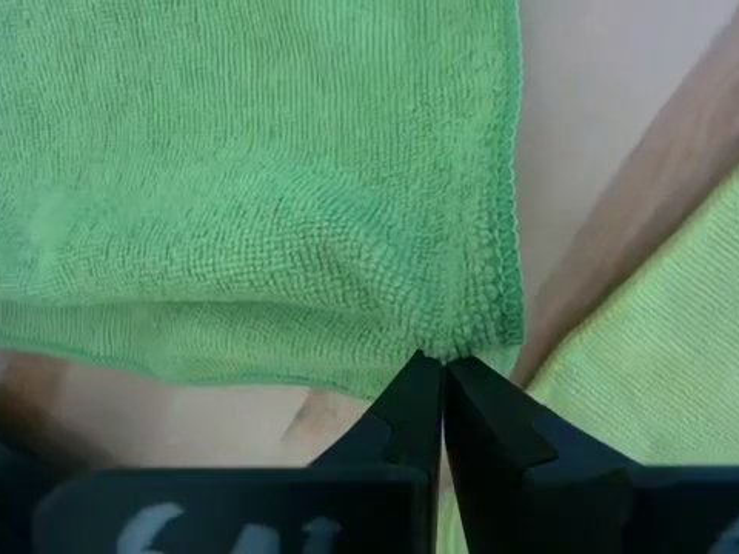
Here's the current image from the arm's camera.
Let me know the depth of pixel (490, 190).
1. 100.9 cm
2. 49.4 cm
3. 24.2 cm
4. 11.8 cm
4
Check: pixel (219, 274) nearer than 30 cm to camera?
1. Yes
2. No
1
Find the distance between pixel (361, 48) and the camera.
1. 7.1 cm
2. 3.3 cm
3. 15.4 cm
3
Range to pixel (239, 270)?
1. 9.5 cm
2. 13.6 cm
2
Which lies at the greater depth: pixel (50, 310) or pixel (595, 36)?
1. pixel (50, 310)
2. pixel (595, 36)
1
i need the depth for pixel (60, 202)
1. 17.3 cm
2. 34.7 cm
3. 8.6 cm
4. 69.6 cm
1
